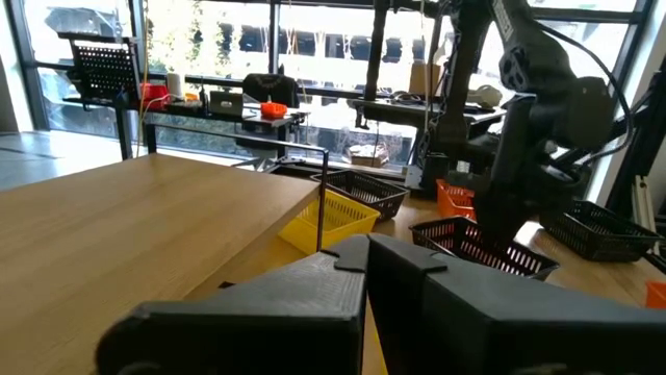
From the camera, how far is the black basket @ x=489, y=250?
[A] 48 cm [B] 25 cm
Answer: A
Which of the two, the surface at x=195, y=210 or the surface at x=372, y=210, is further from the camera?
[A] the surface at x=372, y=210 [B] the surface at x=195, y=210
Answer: A
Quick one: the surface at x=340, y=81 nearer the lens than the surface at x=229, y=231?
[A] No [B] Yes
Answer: A
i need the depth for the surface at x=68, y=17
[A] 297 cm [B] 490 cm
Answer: A
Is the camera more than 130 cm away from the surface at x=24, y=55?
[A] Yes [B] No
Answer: A
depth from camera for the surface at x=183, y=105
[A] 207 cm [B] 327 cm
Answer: A
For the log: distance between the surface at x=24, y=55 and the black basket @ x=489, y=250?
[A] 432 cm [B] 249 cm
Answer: A
